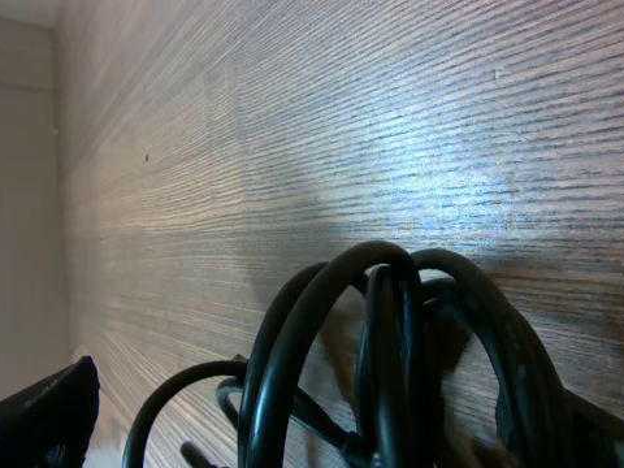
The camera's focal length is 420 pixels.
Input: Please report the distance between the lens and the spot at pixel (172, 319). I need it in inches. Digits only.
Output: 13.3
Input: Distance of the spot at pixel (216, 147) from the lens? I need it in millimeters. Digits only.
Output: 261
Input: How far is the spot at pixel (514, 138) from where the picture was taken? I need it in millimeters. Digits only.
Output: 121
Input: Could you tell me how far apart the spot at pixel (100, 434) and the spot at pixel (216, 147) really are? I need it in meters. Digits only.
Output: 0.517
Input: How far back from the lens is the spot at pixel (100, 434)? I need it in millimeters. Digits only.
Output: 578
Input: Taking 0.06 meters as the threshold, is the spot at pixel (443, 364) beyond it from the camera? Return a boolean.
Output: true
